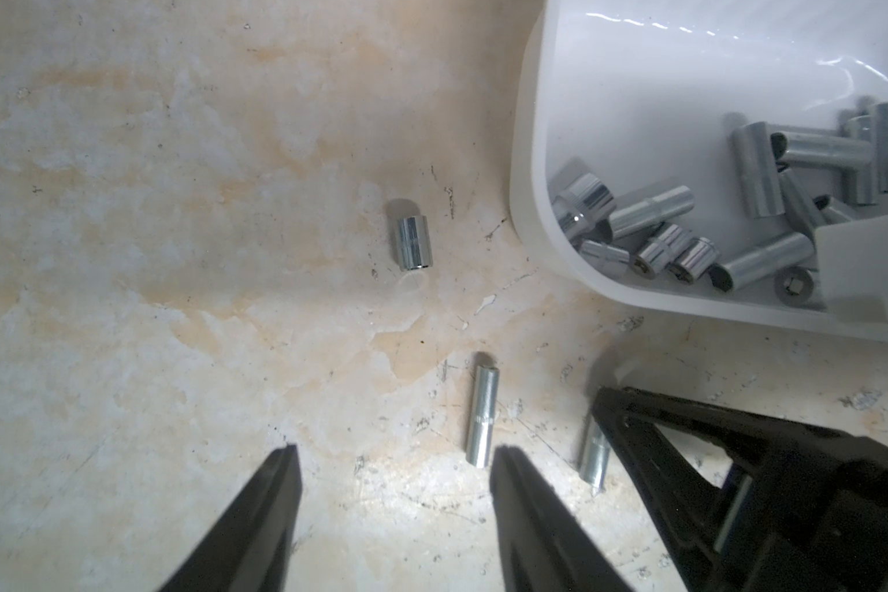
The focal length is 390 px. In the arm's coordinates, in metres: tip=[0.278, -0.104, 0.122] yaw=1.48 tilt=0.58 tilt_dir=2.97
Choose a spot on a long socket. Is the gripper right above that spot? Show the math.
Long socket: pixel (788, 249)
Going straight down, the gripper lands at: (394, 372)
Gap right in the image ≈ 0.210 m
Gap up in the image ≈ 0.060 m
Image right, in the arm's axes = (cos(yaw), sin(yaw)) = (cos(1.48), sin(1.48)) = (0.091, 0.996)
Image up, in the arm's axes = (-sin(yaw), cos(yaw)) = (-0.996, 0.091)
Move = gap right × image right + gap up × image up = 0.210 × (0.091, 0.996) + 0.060 × (-0.996, 0.091) = (-0.041, 0.215) m
Target = tip + move = (0.278, -0.104) + (-0.041, 0.215) = (0.237, 0.111) m
Length of the move = √((-0.041)² + 0.215²) = 0.219 m
Lined up (within 0.02 m)? 0.219 ≥ 0.02, so no
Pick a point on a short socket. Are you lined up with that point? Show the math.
Short socket: pixel (669, 241)
Going straight down, the gripper lands at: (394, 372)
Gap right in the image ≈ 0.146 m
Gap up in the image ≈ 0.064 m
Image right, in the arm's axes = (cos(yaw), sin(yaw)) = (cos(1.48), sin(1.48)) = (0.091, 0.996)
Image up, in the arm's axes = (-sin(yaw), cos(yaw)) = (-0.996, 0.091)
Move = gap right × image right + gap up × image up = 0.146 × (0.091, 0.996) + 0.064 × (-0.996, 0.091) = (-0.050, 0.151) m
Target = tip + move = (0.278, -0.104) + (-0.050, 0.151) = (0.228, 0.047) m
Length of the move = √((-0.050)² + 0.151²) = 0.159 m
Lined up (within 0.02 m)? 0.159 ≥ 0.02, so no
